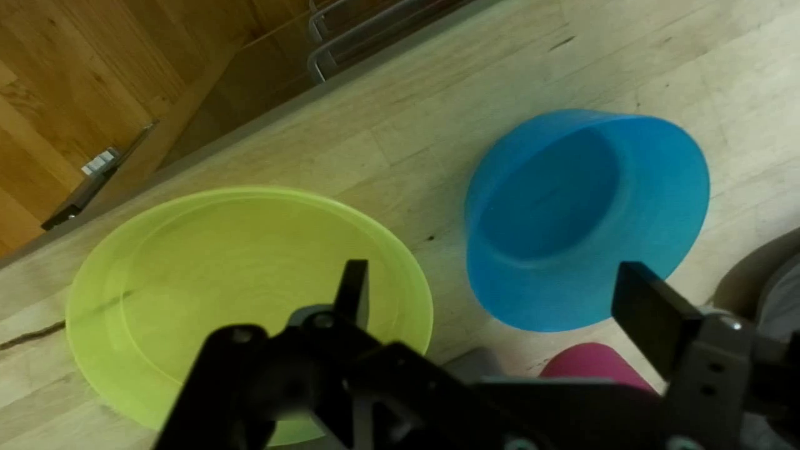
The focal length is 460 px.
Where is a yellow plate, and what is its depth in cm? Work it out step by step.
Location: (226, 258)
Endpoints: (69, 342), (403, 245)
Apparent size = sqrt((403 - 69)^2 + (342 - 245)^2) = 348 px
Real size: about 17.0 cm
Depth = focal length * real size / apparent size = 460 * 17.0 / 348 = 22.5 cm
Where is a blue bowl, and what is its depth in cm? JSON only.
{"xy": [587, 195], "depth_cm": 25.9}
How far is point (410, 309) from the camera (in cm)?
27.1
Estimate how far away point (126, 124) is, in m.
1.050
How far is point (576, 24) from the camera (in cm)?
21.0
